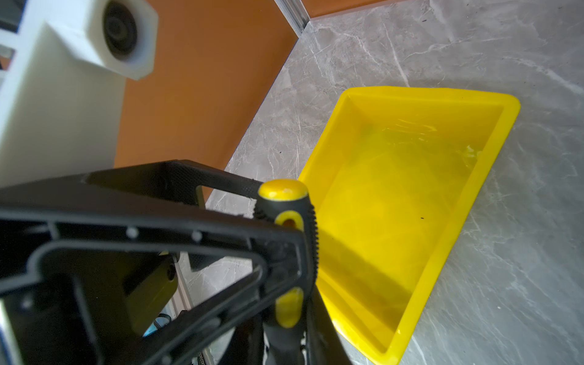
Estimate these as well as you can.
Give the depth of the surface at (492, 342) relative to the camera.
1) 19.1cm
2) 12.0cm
1
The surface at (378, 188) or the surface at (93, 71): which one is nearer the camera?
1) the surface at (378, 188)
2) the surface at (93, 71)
2
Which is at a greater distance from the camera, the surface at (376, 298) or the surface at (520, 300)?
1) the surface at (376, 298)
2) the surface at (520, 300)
1
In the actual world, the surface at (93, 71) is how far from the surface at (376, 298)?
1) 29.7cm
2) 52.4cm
1
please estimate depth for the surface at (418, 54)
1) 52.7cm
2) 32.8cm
2
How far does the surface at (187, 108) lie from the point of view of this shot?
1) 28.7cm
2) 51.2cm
2
